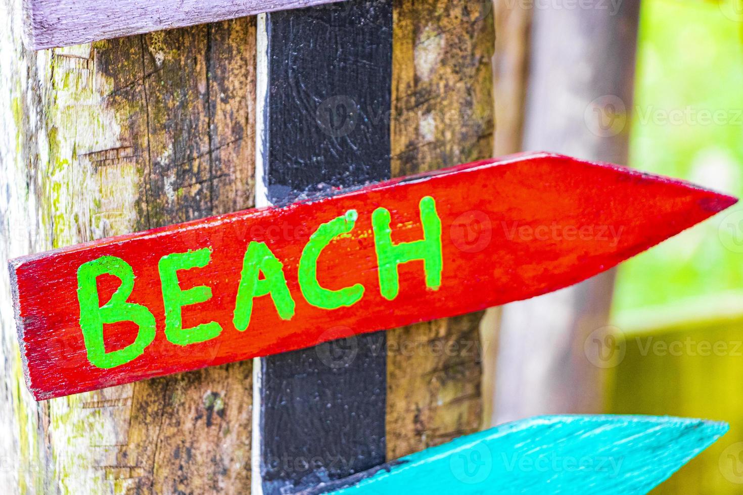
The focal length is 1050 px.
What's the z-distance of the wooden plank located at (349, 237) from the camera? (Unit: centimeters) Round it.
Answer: Approximately 71 cm.
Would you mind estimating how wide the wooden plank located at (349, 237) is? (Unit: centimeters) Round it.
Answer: Approximately 9 cm.
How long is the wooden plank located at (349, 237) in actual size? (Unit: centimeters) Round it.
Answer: Approximately 49 cm.
